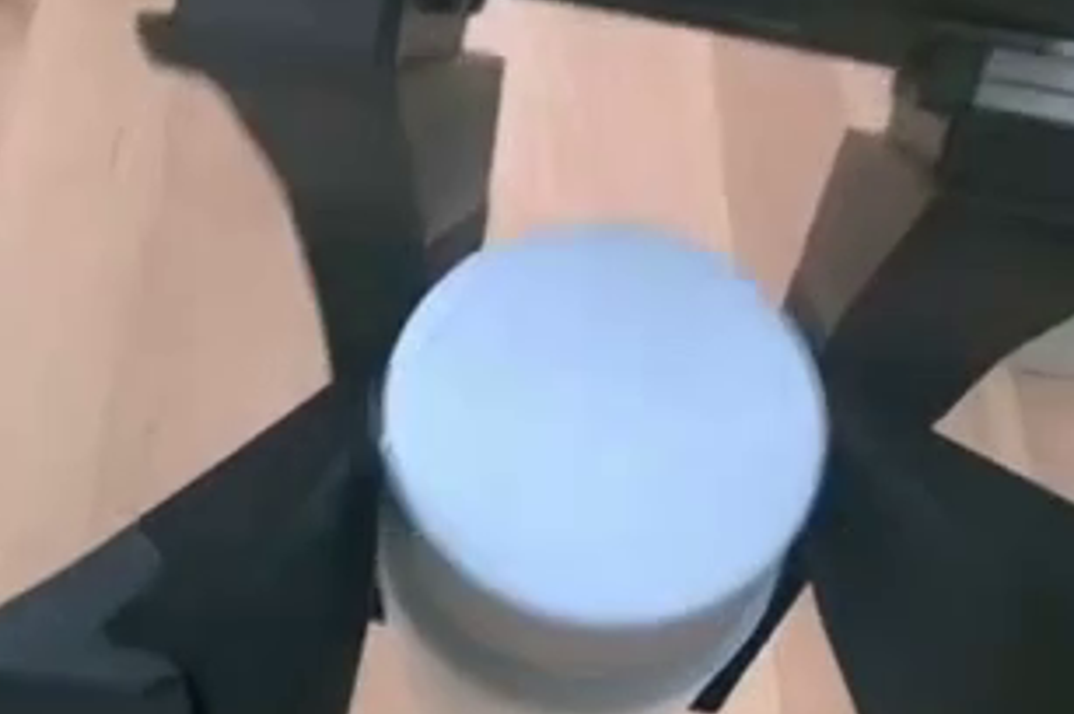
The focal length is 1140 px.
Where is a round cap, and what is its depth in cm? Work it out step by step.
Position in the image: (606, 407)
Edge pixels: (383, 428), (823, 428)
Size in pixels = 823 - 383 = 440 px
Actual size ~ 3.6 cm
Depth = focal length * actual size / size in pixels = 1140 * 3.6 / 440 = 9.3 cm
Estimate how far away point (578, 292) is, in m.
0.099
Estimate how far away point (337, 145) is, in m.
0.121
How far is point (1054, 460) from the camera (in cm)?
35.9
